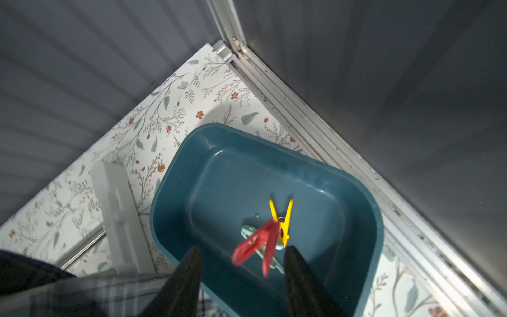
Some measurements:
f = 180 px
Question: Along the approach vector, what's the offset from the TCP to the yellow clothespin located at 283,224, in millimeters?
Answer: Approx. 105 millimeters.

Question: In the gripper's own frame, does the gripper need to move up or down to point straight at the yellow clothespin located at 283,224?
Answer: Down.

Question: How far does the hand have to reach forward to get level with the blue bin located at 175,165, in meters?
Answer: Approx. 0.151 meters.

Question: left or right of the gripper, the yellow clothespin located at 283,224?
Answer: Right.

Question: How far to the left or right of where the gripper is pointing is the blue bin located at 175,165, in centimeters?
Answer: Left 9.9 centimeters.

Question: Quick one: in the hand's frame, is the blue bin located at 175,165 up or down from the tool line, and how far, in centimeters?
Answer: Down 3.3 centimeters.

